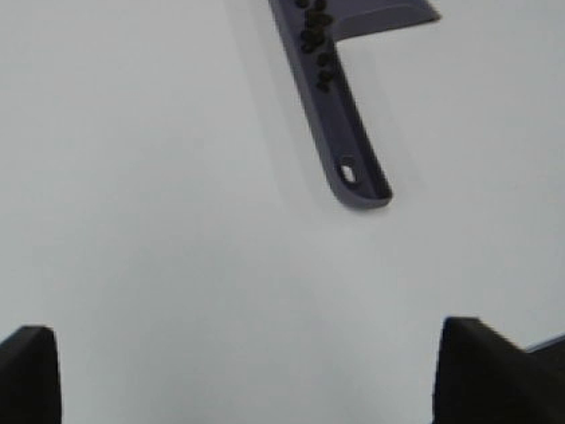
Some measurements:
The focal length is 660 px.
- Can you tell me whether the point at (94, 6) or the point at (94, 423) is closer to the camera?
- The point at (94, 423).
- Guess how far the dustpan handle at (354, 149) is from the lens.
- 15.8 in.
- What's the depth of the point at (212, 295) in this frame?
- 14.1 in.
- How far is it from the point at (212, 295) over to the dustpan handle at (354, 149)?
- 4.9 in.
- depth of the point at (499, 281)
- 14.4 in.
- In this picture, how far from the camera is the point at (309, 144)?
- 15.9 in.
